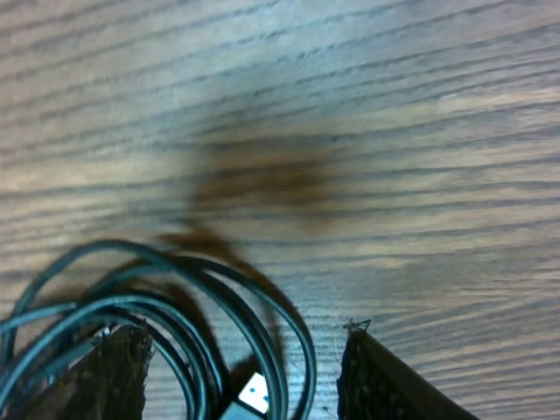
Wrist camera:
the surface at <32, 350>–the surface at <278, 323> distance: 93 mm
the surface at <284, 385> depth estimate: 141 mm
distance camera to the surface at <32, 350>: 134 mm
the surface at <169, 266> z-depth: 132 mm
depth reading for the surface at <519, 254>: 136 mm
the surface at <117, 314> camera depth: 134 mm
